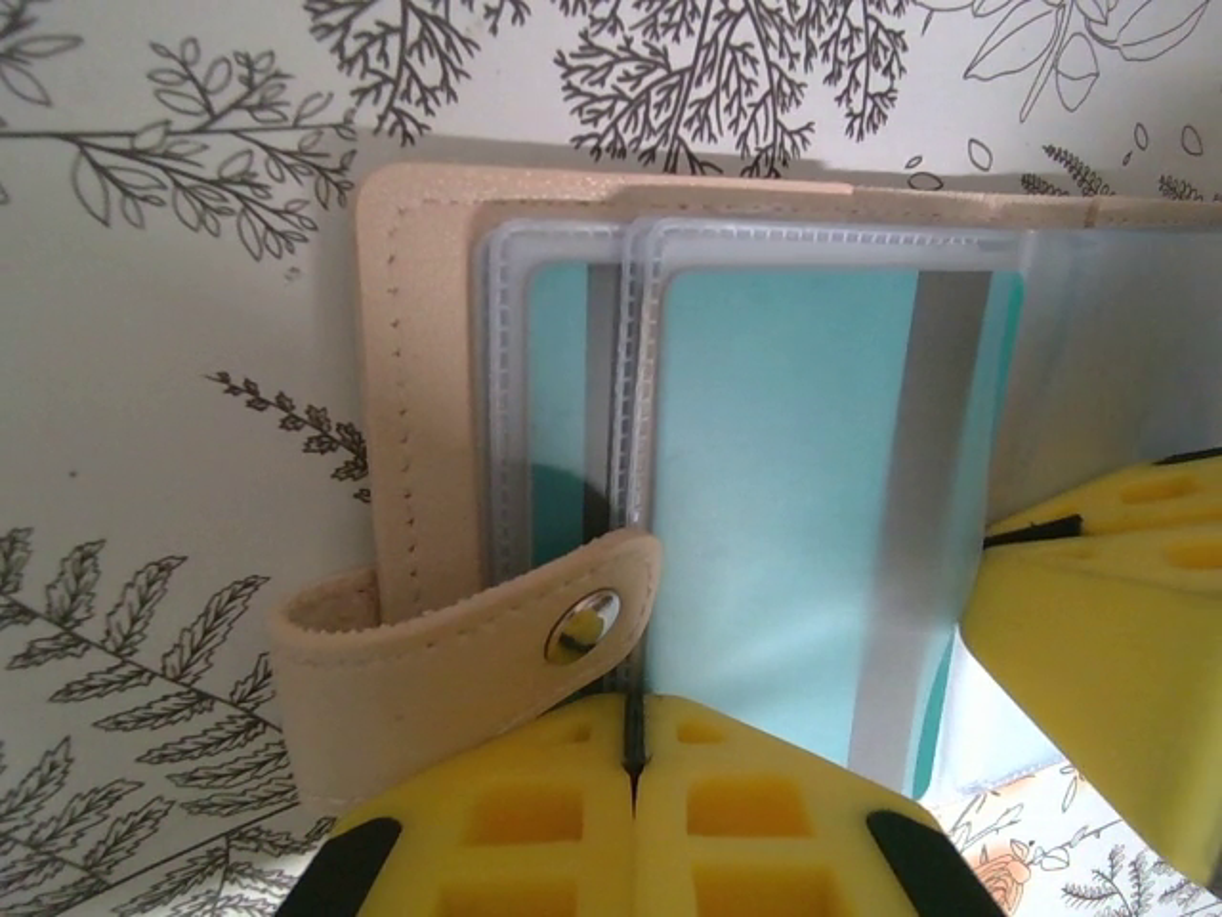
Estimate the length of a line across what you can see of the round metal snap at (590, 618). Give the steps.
True size ~ 1.0 cm
Edges: (548, 661), (615, 593)
Size in the image = sqrt((615 - 548)**2 + (661 - 593)**2) = 95 px
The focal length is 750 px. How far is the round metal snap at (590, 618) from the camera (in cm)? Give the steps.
Depth = focal length * true size / size in the image = 750 * 1.0 / 95 = 7.9 cm
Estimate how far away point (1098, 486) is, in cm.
12.0
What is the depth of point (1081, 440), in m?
0.119
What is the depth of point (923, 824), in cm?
6.0
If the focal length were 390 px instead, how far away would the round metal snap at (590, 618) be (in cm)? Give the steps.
Depth = focal length * true size / size in the image = 390 * 1.0 / 95 = 4.1 cm
